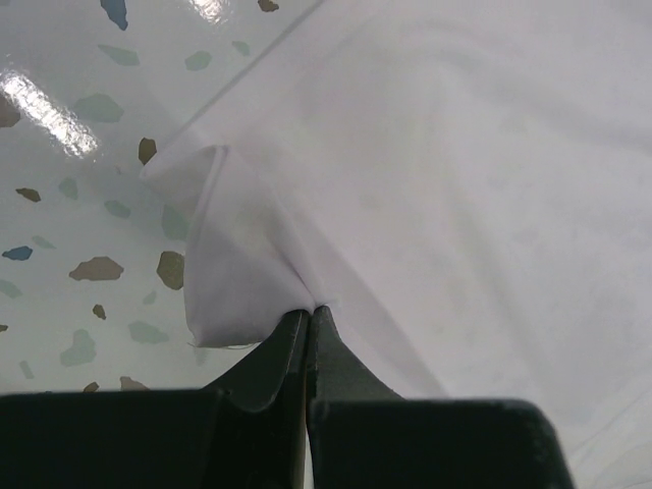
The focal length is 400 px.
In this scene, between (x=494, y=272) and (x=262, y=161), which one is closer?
(x=262, y=161)

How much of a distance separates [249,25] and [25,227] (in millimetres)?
131

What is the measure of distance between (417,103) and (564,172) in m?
0.119

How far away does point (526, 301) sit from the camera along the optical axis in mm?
283

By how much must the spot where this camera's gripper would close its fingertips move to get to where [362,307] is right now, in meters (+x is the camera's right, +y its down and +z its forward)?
(0.026, 0.011, 0.092)

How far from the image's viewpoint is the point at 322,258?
220 mm

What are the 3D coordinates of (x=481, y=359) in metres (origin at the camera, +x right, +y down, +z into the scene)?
(0.109, 0.081, 0.289)

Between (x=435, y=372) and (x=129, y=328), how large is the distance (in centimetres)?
19.8

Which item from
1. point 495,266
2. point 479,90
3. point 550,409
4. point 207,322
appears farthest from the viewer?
point 550,409

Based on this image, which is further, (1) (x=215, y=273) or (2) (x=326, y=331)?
(1) (x=215, y=273)

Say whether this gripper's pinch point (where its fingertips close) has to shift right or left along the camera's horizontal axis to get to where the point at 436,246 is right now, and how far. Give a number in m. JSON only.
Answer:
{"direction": "right", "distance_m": 0.072}

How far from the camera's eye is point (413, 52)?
0.198 m

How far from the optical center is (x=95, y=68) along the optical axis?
0.524 ft

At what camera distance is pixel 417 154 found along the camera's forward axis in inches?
8.57

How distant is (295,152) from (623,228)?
25.4 centimetres

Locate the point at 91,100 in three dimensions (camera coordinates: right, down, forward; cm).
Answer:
(-10.0, -6.1, 16.3)

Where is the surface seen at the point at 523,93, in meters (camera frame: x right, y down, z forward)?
(0.109, -0.089, 0.226)

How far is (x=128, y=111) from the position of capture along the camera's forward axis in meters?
0.169

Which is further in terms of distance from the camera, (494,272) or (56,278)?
(494,272)

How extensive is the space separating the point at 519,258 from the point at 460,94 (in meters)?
0.119

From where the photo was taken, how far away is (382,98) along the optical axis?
0.201 m

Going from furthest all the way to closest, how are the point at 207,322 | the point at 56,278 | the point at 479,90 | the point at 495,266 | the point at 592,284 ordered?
the point at 592,284
the point at 495,266
the point at 479,90
the point at 56,278
the point at 207,322

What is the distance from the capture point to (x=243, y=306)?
15.8 cm

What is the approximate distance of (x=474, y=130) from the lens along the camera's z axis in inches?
8.82

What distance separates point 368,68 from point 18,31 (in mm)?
143

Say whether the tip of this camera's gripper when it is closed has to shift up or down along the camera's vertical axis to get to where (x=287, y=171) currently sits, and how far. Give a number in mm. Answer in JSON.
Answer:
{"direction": "up", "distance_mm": 62}

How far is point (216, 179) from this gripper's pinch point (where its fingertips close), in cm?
7.9
